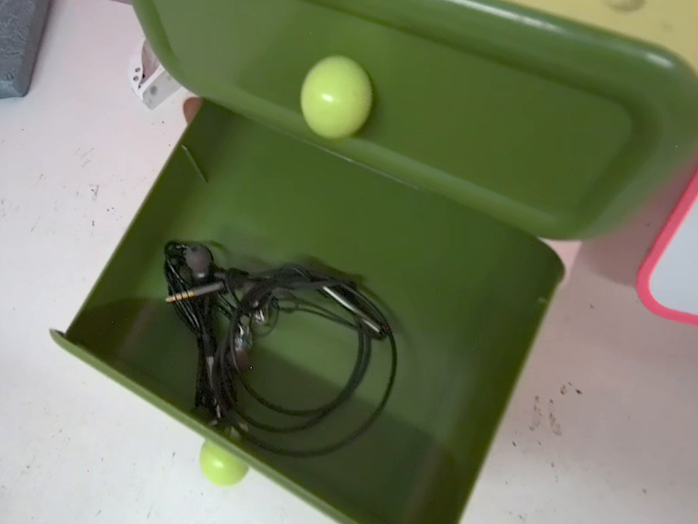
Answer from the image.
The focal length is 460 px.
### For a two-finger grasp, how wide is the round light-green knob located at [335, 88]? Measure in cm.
2.4 cm.

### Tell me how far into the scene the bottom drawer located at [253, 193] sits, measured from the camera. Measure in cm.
27.7 cm.

